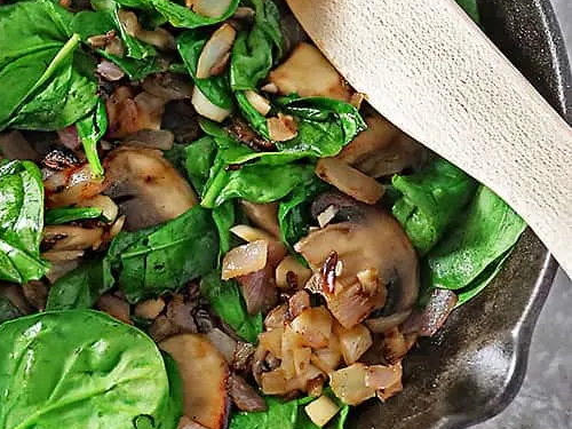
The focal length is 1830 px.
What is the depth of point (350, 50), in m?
0.533
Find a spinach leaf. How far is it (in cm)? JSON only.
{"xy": [69, 392], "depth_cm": 47.6}
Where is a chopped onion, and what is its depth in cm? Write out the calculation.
Position in the image: (349, 180)
Edges: (317, 164), (381, 196)
Size in the image = sqrt((381 - 317)^2 + (196 - 164)^2) = 72 px
True size: about 2.1 cm
Distance from the camera = focal length * true size / size in the image = 1830 * 2.1 / 72 = 53.4 cm
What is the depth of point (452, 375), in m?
0.497
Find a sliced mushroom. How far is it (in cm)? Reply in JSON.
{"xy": [198, 391], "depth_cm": 50.1}
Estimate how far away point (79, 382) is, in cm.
47.8
